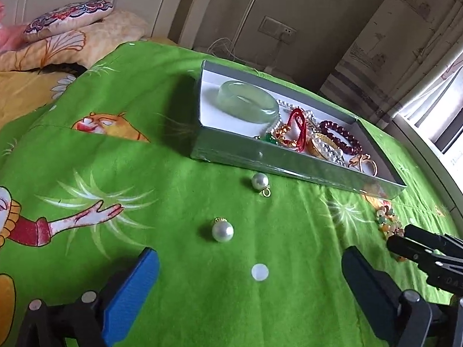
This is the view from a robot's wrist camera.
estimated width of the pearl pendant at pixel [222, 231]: 1.4 centimetres
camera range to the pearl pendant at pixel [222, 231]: 13.6 centimetres
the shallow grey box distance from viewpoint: 16.7 centimetres
